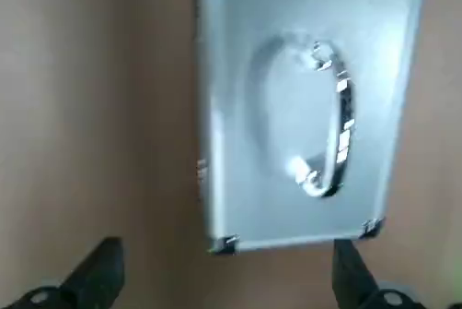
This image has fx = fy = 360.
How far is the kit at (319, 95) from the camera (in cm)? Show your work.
Real span ~ 15.9 cm
Edge pixels: (198, 88), (404, 100)
Apparent span = sqrt((404 - 198)**2 + (100 - 88)**2) = 206 px
Depth = focal length * real span / apparent span = 360 * 15.9 / 206 = 27.8 cm
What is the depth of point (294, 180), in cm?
28.7
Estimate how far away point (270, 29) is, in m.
0.24
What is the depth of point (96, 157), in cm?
41.0
